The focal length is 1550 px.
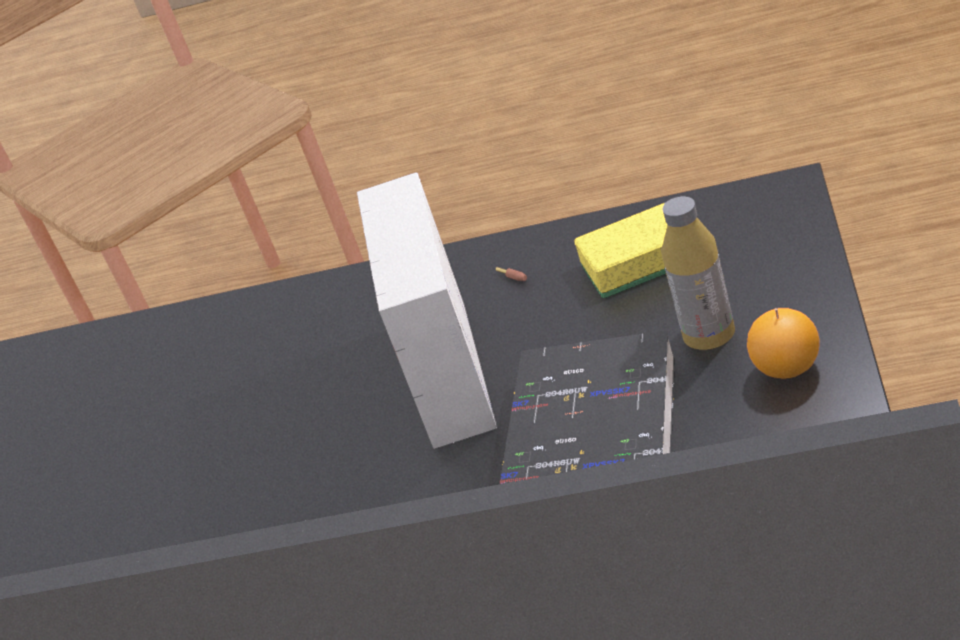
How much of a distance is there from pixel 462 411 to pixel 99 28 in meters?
3.195

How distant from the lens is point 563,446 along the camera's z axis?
137.7 centimetres

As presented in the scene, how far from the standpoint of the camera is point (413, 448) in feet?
4.877

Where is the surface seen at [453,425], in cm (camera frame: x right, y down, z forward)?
(-2.5, 10.0, 146.5)

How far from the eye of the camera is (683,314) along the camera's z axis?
146.7 centimetres

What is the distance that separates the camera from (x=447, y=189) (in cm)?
311.4

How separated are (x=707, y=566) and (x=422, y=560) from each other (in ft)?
0.571

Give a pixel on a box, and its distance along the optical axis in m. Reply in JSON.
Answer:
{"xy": [424, 311], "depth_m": 1.388}

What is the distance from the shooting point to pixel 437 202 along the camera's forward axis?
10.121ft

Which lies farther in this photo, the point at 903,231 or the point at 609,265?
the point at 903,231

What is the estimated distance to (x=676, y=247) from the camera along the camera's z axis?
1.422m

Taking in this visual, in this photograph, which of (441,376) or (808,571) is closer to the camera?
(808,571)

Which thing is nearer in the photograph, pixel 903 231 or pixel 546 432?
pixel 546 432

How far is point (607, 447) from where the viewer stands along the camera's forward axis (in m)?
1.360

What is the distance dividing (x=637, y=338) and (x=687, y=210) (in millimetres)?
139

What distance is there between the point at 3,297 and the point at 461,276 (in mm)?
1853

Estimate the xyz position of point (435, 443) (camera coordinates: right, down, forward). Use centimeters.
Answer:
(-4.2, 11.8, 147.3)

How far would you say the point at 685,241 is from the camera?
141.8 cm

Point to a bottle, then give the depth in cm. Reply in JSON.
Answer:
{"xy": [695, 277], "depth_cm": 143.2}
